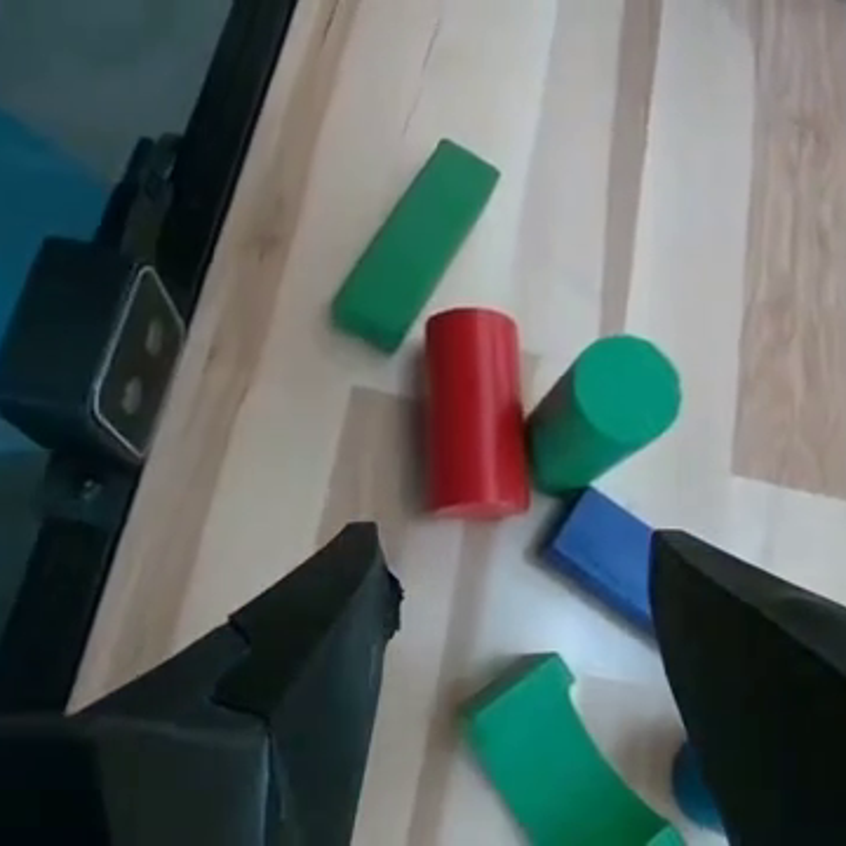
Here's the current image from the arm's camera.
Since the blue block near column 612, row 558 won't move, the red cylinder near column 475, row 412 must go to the right in the image to meet it.
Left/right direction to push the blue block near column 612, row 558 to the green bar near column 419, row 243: left.
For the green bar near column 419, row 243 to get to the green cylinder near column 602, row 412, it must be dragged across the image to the right.
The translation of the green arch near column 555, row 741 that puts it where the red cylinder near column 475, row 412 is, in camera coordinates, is 0.9 inches left, 3.6 inches up and 0.4 inches forward.
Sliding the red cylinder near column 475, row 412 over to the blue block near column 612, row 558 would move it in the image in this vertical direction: down.
